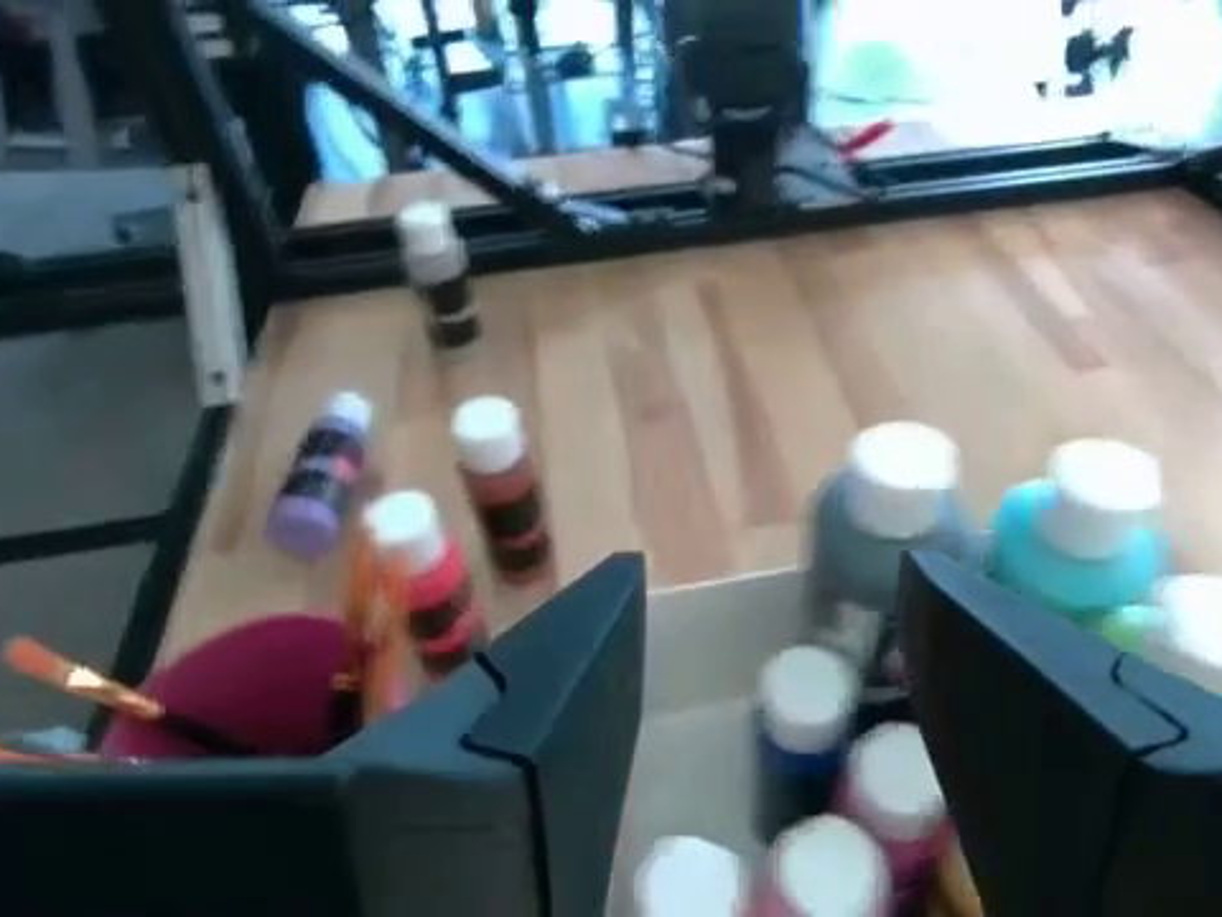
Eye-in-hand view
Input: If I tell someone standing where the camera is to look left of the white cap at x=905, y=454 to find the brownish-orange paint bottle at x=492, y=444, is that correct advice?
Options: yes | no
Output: yes
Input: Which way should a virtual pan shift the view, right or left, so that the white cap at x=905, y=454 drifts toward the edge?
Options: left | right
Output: left
